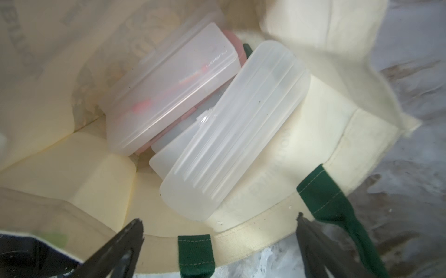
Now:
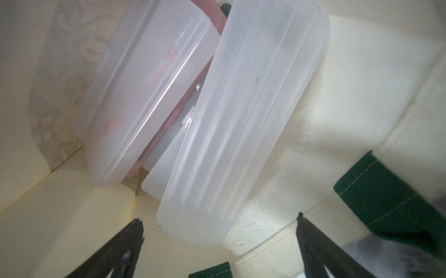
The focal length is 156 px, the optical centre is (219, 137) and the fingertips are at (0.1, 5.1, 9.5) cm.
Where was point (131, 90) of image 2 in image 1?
[165, 85]
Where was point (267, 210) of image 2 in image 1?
[246, 201]
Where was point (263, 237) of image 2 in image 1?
[239, 221]
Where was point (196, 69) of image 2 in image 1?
[218, 83]
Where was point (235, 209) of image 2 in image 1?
[223, 194]
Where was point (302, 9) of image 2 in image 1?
[296, 66]
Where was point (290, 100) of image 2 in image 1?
[279, 121]
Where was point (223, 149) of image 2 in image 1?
[225, 145]
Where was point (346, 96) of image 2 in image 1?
[313, 127]
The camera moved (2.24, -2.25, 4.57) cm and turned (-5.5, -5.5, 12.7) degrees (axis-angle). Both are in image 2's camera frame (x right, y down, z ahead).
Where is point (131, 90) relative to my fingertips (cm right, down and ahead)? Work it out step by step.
Match in image 1: (165, 85)
Lens distortion: small
With the camera's turn undone = (165, 85) rotated by (5.5, 5.5, -12.7) degrees = (168, 82)
Shift in x = 168 - 131 = 37 px
Pixels from centre = 168 - 219 = -51 px
Depth = (focal length * move right - pixels from centre * move ahead) / shift = (156 * 2.24 - (-51) * 4.57) / 37 = (349.44 - (-233.07)) / 37 = 582.51 / 37 = 15.7 cm
Right of the camera: about -8.9 cm
Down from the camera: about -4.5 cm
Offset = (right, down, depth) - fingertips = (-8.9, -4.5, 15.7) - (0.1, 5.1, 9.5) = (-9.0, -9.6, 6.2) cm
Between the fingers? no
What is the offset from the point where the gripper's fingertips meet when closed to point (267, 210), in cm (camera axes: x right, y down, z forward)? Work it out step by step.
Match in image 1: (246, 201)
Lens distortion: small
With the camera's turn undone = (246, 201) rotated by (5.5, 5.5, -12.7) degrees = (272, 177)
Shift in y = 177 - 210 = -33 px
Pixels from centre = 177 - 137 = 40 px
Depth = (focal length * move down - pixels from centre * move ahead) / shift = (156 * (-2.25) - 40 * 4.57) / (-33) = (-351 - 182.8) / (-33) = -533.8 / (-33) = 16.2 cm
Right of the camera: about 5.0 cm
Down from the camera: about 7.0 cm
Offset = (right, down, depth) - fingertips = (5.0, 7.0, 16.2) - (0.1, 5.1, 9.5) = (4.9, 1.9, 6.7) cm
Between the fingers? no
